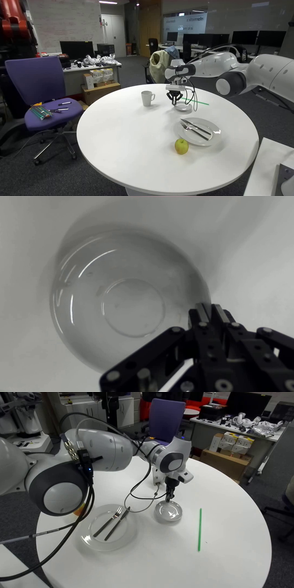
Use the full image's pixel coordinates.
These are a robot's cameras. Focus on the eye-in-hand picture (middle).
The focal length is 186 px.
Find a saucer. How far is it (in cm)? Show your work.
Position in the image: (133, 307)
Opposite edges: (55, 326), (186, 257)
Apparent size = √((186 − 55)² + (326 − 257)²) = 148 px
True size ≈ 15.2 cm
Depth = focal length × true size / apparent size = 186 × 15.2 / 148 = 19.1 cm
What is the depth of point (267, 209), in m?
0.158
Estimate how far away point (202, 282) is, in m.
0.179
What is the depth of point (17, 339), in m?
0.199
